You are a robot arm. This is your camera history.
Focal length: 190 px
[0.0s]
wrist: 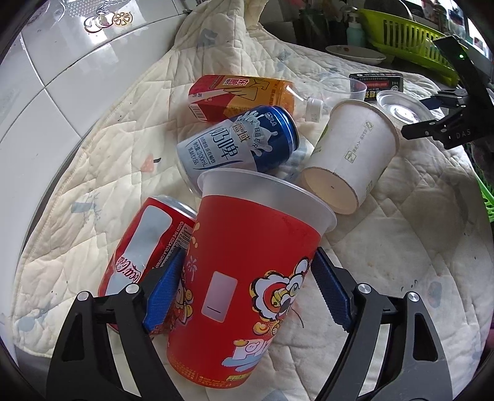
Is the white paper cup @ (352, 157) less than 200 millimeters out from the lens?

Yes

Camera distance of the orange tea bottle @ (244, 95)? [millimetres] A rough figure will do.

~203 millimeters

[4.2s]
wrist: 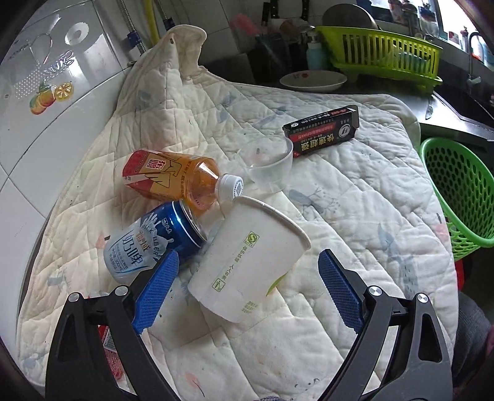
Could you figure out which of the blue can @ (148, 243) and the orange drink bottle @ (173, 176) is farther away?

The orange drink bottle

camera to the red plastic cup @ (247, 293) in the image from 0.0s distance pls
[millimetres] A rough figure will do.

~76 millimeters

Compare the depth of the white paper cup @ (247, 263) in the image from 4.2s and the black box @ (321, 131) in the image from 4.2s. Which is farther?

The black box

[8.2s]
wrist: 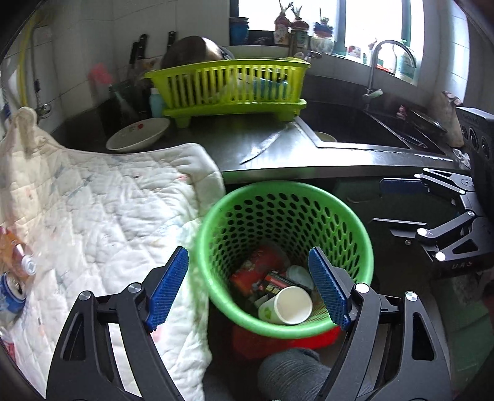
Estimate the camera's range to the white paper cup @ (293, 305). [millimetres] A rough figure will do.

~277 millimeters

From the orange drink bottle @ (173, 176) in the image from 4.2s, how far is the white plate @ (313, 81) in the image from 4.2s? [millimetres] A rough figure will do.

~486 millimeters

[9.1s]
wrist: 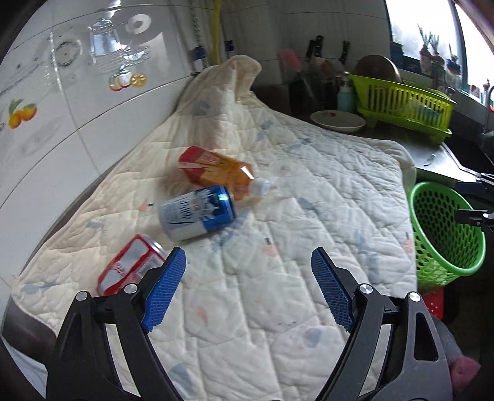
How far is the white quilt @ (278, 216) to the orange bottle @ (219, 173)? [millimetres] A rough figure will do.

~118 millimeters

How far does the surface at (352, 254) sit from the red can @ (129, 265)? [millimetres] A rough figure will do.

~282 millimeters

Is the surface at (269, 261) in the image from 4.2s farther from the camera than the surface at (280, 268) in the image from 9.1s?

No

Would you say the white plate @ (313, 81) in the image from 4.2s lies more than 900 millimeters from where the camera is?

No

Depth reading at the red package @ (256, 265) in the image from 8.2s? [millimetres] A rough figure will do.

~367 millimeters

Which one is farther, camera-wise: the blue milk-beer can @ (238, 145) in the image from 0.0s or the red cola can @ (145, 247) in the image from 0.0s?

The blue milk-beer can

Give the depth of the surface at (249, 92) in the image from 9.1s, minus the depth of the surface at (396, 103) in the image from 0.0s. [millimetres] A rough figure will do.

279 millimeters

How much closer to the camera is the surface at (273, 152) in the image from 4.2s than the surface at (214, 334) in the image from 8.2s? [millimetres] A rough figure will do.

92 millimeters

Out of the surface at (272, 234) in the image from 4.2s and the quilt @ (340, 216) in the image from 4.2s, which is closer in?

The surface at (272, 234) in the image from 4.2s

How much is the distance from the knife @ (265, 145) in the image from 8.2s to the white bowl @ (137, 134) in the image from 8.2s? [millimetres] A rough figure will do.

~367 millimeters

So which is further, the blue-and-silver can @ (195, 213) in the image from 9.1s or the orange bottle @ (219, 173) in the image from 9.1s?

The orange bottle

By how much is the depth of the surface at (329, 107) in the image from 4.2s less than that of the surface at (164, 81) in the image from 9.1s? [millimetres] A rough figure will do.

49 millimeters

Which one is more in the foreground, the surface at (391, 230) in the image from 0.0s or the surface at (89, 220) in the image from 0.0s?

The surface at (391, 230) in the image from 0.0s

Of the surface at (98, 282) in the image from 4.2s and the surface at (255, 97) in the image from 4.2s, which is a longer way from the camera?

The surface at (255, 97) in the image from 4.2s

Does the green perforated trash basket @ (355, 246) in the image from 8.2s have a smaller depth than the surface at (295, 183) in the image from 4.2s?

No

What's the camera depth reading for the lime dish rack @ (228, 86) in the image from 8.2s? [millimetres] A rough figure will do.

~411 millimeters

